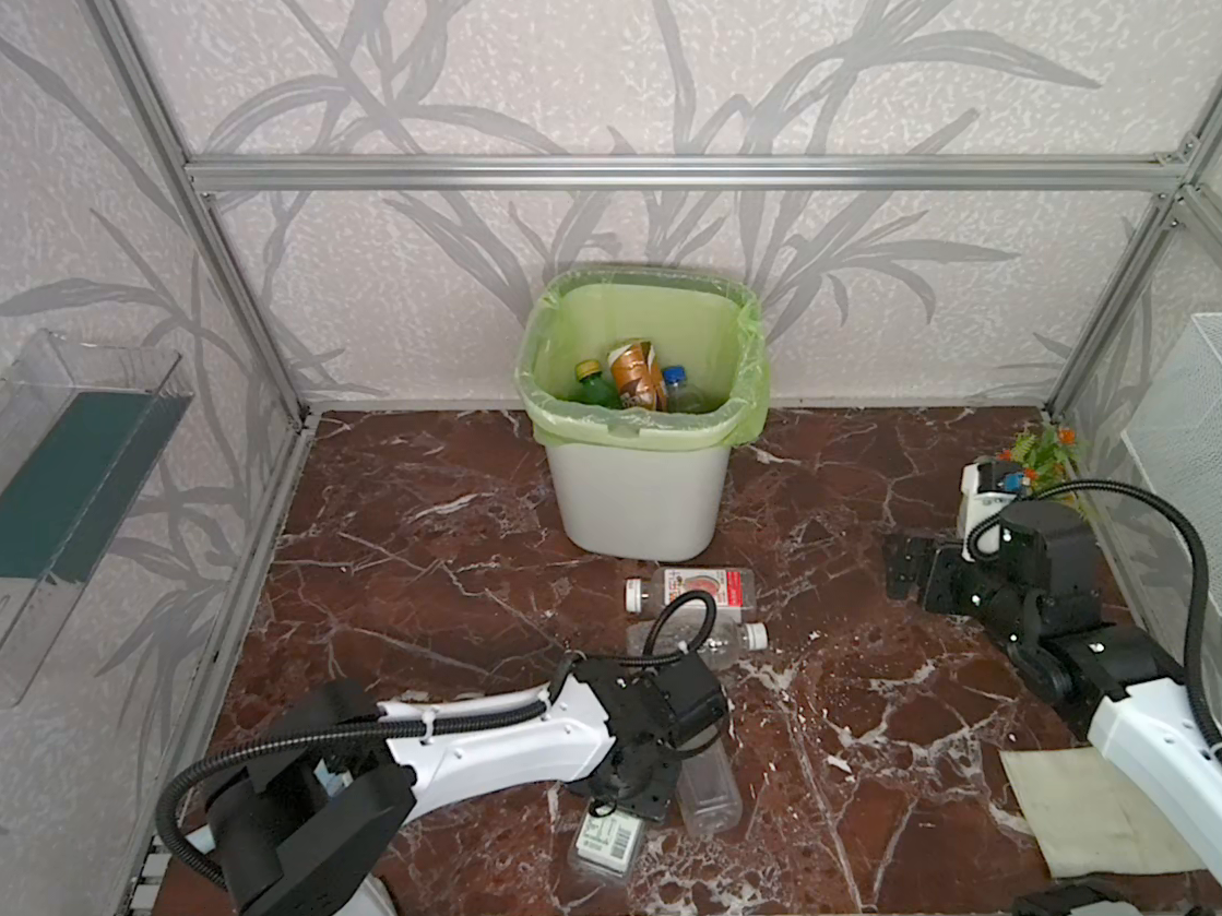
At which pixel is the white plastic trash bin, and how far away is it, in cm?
(620, 504), 98.2 cm
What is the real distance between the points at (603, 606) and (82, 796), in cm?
57.7
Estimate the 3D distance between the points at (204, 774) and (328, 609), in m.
0.608
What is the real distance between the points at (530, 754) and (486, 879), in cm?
35.5
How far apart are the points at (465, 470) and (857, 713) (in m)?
0.628
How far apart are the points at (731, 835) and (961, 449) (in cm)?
66.6
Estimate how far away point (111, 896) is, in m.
0.848
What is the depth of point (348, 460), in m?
1.181
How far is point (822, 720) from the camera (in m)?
0.920
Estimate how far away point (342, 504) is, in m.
1.131
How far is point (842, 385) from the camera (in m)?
1.271
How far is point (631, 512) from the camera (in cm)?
99.9
